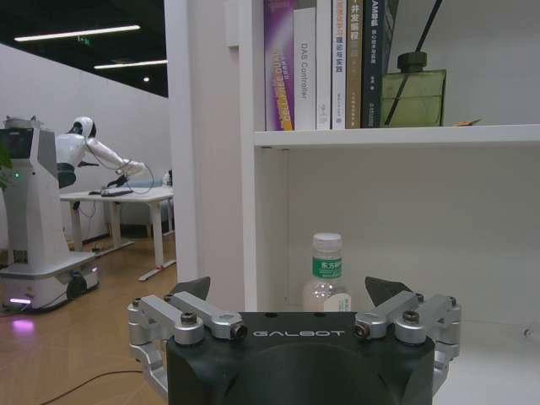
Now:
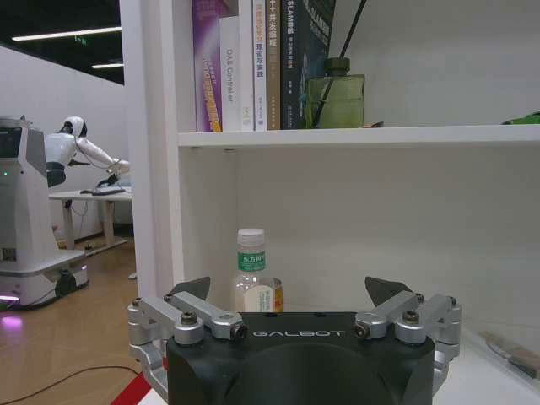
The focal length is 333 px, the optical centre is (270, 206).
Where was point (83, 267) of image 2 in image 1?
[94, 269]
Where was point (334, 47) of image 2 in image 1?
[399, 41]
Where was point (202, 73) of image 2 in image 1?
[273, 69]
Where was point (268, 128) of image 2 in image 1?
[347, 127]
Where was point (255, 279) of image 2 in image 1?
[331, 287]
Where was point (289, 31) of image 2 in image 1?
[373, 23]
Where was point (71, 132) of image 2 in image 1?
[80, 132]
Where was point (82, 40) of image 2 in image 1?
[85, 41]
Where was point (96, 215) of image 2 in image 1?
[102, 216]
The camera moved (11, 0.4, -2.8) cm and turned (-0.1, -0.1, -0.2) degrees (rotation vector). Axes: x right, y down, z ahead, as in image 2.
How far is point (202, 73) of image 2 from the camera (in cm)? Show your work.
In image 1: (273, 69)
Lens distortion: small
Without the rotation = (273, 69) rotated by (0.1, 0.1, 0.2) degrees = (274, 68)
Shift in x = 274 - 202 = 72 px
Pixels from centre = 274 - 270 = 4 px
Depth = (focal length * move right - pixels from centre * move ahead) / shift = (333 * 11 - 4 * (-2.8)) / 72 = (3663 - (-11.2)) / 72 = 3674.2 / 72 = 51.0 cm
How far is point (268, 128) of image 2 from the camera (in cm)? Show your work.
In image 1: (347, 127)
Lens distortion: small
Without the rotation = (347, 127) rotated by (0.1, 0.1, 0.2) degrees = (348, 127)
Shift in x = 348 - 268 = 80 px
Pixels from centre = 348 - 270 = 78 px
Depth = (focal length * move right - pixels from centre * move ahead) / shift = (333 * 11 - 78 * (-2.8)) / 80 = (3663 - (-218.4)) / 80 = 3881.4 / 80 = 48.5 cm
